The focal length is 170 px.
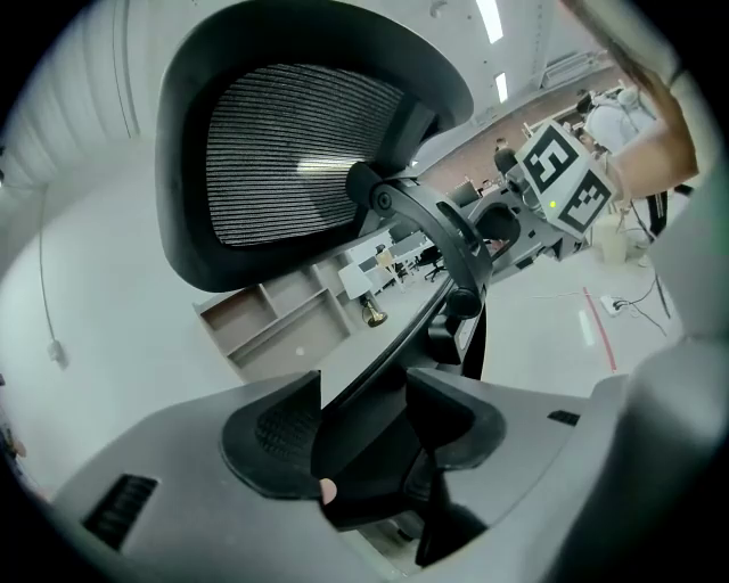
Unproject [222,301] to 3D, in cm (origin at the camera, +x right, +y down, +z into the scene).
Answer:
(-67.8, 5.6, 67.7)

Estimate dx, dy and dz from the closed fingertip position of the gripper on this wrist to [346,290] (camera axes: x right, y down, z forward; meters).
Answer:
(-0.116, -0.044, 0.861)

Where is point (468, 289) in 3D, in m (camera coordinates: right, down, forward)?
(0.086, 0.000, 0.132)

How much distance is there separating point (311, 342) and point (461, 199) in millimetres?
2613

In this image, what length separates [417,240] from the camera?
114.56 inches

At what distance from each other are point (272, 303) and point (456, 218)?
33.59 inches

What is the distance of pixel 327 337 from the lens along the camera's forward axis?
1007 millimetres

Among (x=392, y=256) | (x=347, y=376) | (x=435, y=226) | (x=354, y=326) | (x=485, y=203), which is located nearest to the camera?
(x=435, y=226)

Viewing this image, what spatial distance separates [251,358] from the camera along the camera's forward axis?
735mm

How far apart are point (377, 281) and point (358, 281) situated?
3917mm

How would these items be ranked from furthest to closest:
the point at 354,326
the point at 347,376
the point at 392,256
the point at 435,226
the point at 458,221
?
the point at 392,256 > the point at 354,326 > the point at 347,376 > the point at 458,221 > the point at 435,226

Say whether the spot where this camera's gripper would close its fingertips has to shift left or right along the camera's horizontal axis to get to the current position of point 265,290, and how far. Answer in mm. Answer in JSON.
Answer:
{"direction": "left", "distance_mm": 524}

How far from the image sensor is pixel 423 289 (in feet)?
10.309

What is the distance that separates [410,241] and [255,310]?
2.808m

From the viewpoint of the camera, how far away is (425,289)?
3.065 m

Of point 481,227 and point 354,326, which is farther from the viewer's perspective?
point 354,326

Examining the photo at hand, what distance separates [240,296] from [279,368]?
1.391ft

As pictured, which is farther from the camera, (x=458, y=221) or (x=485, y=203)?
(x=485, y=203)

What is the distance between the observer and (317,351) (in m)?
0.961

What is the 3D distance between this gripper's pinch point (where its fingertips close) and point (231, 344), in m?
0.887

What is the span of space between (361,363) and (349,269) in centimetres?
51.8

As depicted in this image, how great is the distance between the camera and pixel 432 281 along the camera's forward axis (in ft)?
10.613

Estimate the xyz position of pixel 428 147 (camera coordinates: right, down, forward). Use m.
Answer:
(1.686, -3.806, 3.674)

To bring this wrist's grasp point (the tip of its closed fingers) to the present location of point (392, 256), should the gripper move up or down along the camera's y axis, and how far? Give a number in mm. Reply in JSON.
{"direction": "up", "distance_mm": 728}

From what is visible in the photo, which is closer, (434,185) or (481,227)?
(481,227)

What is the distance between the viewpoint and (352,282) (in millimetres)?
960

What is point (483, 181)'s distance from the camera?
379.7 centimetres
